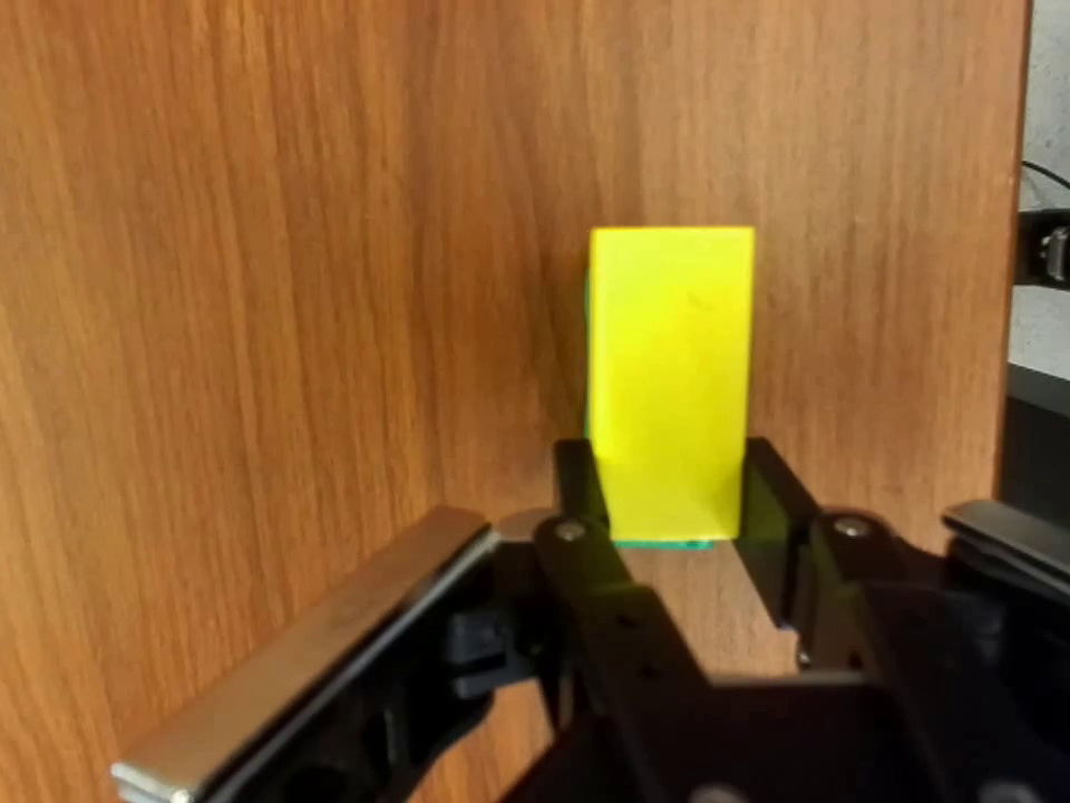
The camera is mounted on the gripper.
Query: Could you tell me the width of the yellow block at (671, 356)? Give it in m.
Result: About 0.03 metres.
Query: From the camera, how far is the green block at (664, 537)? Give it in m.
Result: About 0.16 metres.
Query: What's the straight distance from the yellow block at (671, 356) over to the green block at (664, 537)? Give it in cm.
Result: About 4 centimetres.
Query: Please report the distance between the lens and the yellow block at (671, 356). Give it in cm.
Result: About 15 centimetres.
